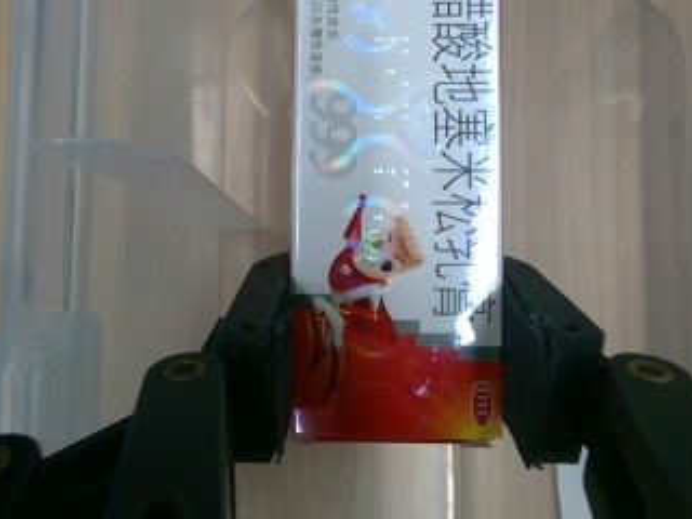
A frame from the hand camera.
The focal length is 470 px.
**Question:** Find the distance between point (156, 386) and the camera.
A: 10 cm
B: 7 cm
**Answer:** B

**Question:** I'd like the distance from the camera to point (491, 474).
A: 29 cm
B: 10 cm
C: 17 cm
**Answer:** C

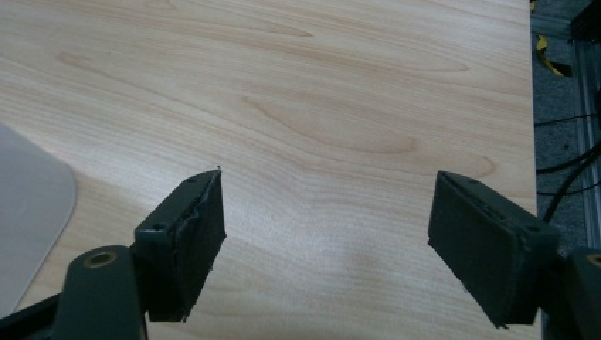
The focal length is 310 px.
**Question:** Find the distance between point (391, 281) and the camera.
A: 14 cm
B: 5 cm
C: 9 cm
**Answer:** A

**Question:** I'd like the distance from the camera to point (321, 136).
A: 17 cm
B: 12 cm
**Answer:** A

